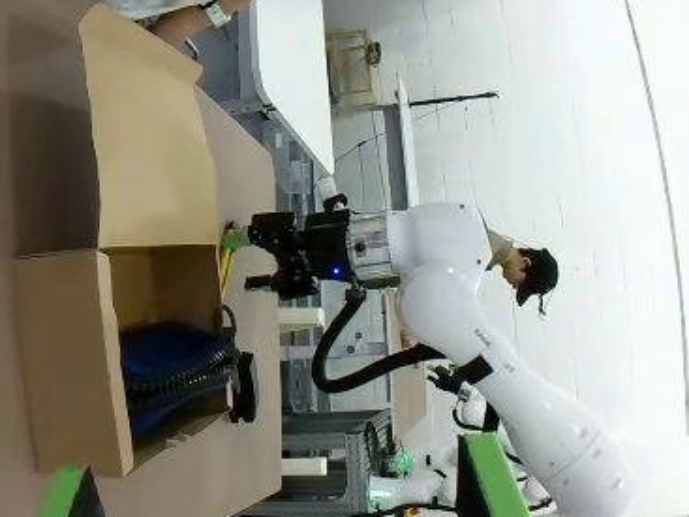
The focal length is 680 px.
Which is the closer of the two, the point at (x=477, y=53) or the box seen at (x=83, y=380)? the box seen at (x=83, y=380)
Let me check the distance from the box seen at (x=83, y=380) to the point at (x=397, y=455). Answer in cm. ~266.5 cm
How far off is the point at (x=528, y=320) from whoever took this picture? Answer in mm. ~4424 mm
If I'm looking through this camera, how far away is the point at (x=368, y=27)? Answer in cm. ~495.7 cm
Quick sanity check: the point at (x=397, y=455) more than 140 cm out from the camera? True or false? true
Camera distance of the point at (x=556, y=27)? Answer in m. ~4.552 m
